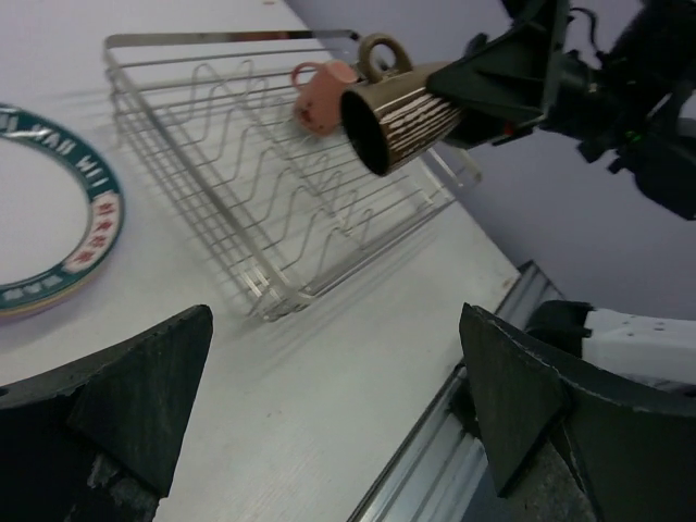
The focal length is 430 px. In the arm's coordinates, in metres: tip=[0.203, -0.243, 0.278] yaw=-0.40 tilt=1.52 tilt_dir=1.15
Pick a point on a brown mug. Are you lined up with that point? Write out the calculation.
Brown mug: at (393, 119)
Spot straight below the gripper: (171, 480)
Offset right in the picture ~ 0.042 m
Offset up in the picture ~ 0.171 m
Picture right, in the arm's axes = (cos(yaw), sin(yaw)) = (cos(-0.40), sin(-0.40)) = (0.921, -0.389)
Picture up, in the arm's axes = (-sin(yaw), cos(yaw)) = (0.389, 0.921)
Move = offset right * picture right + offset up * picture up = 0.042 * (0.921, -0.389) + 0.171 * (0.389, 0.921) = (0.105, 0.141) m
Target = tip + move = (0.203, -0.243) + (0.105, 0.141) = (0.308, -0.102) m
Length of the move = sqrt(0.105**2 + 0.141**2) = 0.176 m
Lined up (within 0.02 m)? 0.176 >= 0.02, so no
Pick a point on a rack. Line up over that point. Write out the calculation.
Rack: at (286, 209)
Spot straight below the gripper: (171, 480)
Offset right in the picture ~ 0.058 m
Offset up in the picture ~ 0.315 m
Picture right, in the arm's axes = (cos(yaw), sin(yaw)) = (cos(-0.40), sin(-0.40)) = (0.921, -0.389)
Picture up, in the arm's axes = (-sin(yaw), cos(yaw)) = (0.389, 0.921)
Move = offset right * picture right + offset up * picture up = 0.058 * (0.921, -0.389) + 0.315 * (0.389, 0.921) = (0.176, 0.268) m
Target = tip + move = (0.203, -0.243) + (0.176, 0.268) = (0.379, 0.025) m
Length of the move = sqrt(0.176**2 + 0.268**2) = 0.321 m
Already lined up (within 0.02 m)? 0.321 >= 0.02, so no
